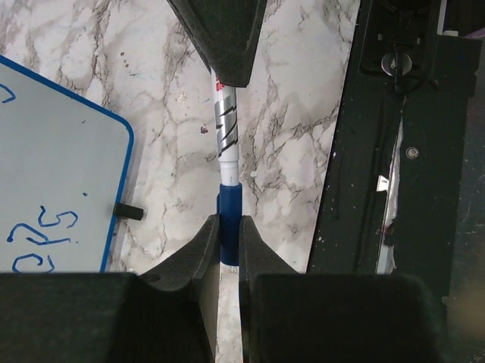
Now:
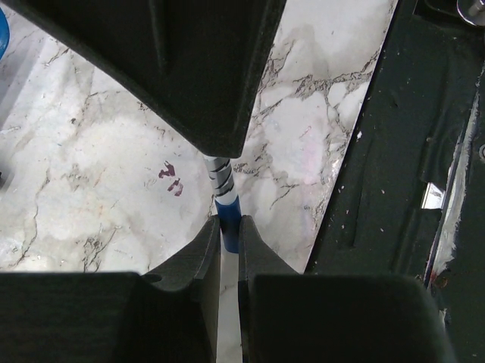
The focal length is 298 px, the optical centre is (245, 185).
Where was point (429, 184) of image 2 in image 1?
[379, 176]
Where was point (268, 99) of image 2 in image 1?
[278, 143]
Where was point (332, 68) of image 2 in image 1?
[312, 117]
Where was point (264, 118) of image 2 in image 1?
[277, 154]
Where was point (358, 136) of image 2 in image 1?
[334, 155]
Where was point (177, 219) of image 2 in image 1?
hidden
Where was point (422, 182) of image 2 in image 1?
[375, 176]
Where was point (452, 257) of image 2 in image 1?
[395, 216]
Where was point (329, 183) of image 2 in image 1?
[320, 185]
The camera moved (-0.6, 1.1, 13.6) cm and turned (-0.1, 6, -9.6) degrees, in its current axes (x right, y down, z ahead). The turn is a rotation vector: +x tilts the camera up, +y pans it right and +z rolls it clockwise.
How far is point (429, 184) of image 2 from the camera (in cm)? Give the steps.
In image 1: (379, 176)
Lens distortion: small
Without the rotation = (379, 176) rotated by (0.1, -6, 9.6) degrees = (343, 195)
Disparity in x = 343 - 429 = -86 px
Pixels from centre = 343 - 245 = 98 px
Depth = (focal length · move right - pixels from centre · move ahead) / disparity = (298 · (-0.6) - 98 · 13.6) / (-86) = (-178.8 - 1332.8) / (-86) = -1511.6 / (-86) = 17.6 cm
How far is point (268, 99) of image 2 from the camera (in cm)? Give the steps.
In image 1: (278, 143)
Lens distortion: small
Without the rotation = (278, 143) rotated by (0.1, -6, 9.6) degrees = (253, 146)
Disparity in y = 146 - 99 = 47 px
Pixels from centre = 146 - 185 = -39 px
Depth = (focal length · move down - pixels from centre · move ahead) / disparity = (298 · 1.1 - (-39) · 13.6) / 47 = (327.8 - (-530.4)) / 47 = 858.2 / 47 = 18.3 cm
